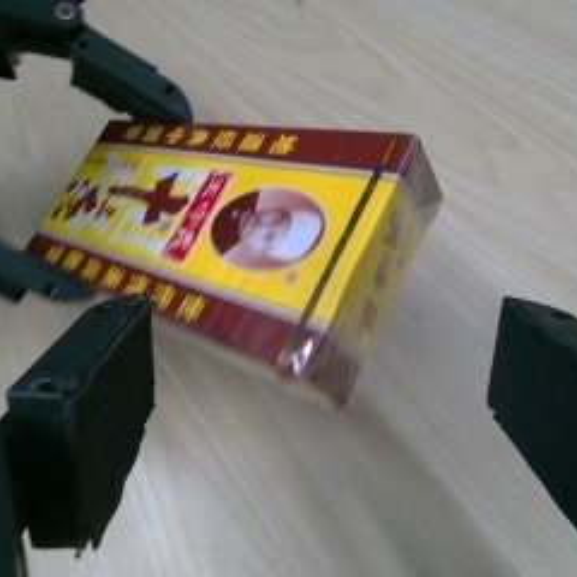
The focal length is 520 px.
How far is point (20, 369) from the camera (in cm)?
22.7
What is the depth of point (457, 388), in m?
0.18
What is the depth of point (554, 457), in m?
0.08
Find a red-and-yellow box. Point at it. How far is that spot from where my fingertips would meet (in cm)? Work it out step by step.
Where the fingertips would meet: at (312, 319), depth ≈ 11.2 cm
Red-and-yellow box: at (256, 222), depth ≈ 12.4 cm
Forward = object depth - fingertip depth = 12.4 - 11.2 = 1.2 cm
Right of the fingertips ≈ -1.2 cm
Down from the fingertips ≈ -2.2 cm
Distance = √(forward² + right² + down²) = √(1.2² + (-1.2)² + (-2.2)²) = 2.8 cm
